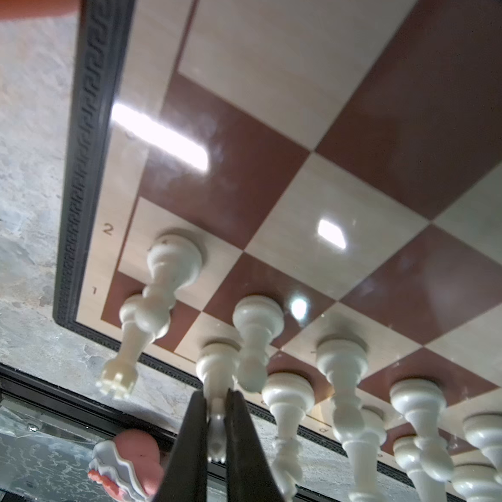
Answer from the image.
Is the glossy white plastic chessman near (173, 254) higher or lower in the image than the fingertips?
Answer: higher
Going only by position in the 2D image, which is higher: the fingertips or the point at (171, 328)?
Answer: the point at (171, 328)
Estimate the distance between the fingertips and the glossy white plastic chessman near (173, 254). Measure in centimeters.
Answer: 5.1
